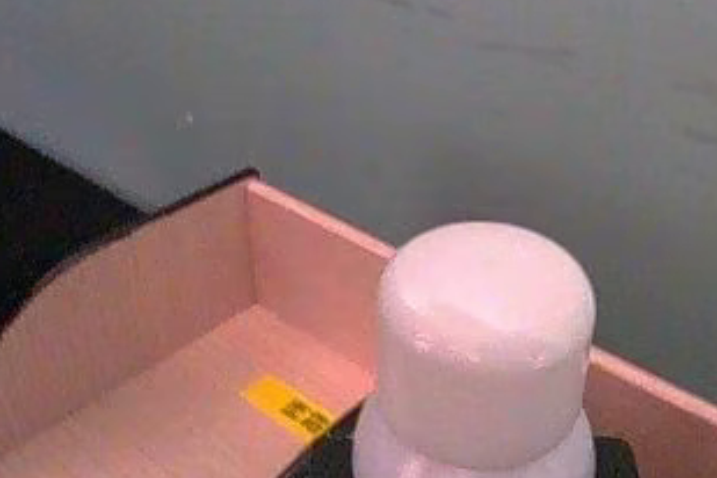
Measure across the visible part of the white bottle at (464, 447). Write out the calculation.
True size ≈ 3.8 cm
Opposite edges: (356, 447), (592, 447)
Apparent size = 592 - 356 = 236 px
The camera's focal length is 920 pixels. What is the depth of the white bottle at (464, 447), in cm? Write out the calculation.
Depth = focal length × true size / apparent size = 920 × 3.8 / 236 = 14.8 cm
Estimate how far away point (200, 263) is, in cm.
32.2
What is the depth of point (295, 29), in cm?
41.8
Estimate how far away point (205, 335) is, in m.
0.335
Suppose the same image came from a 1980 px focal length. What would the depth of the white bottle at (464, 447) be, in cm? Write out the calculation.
Depth = focal length × true size / apparent size = 1980 × 3.8 / 236 = 31.9 cm
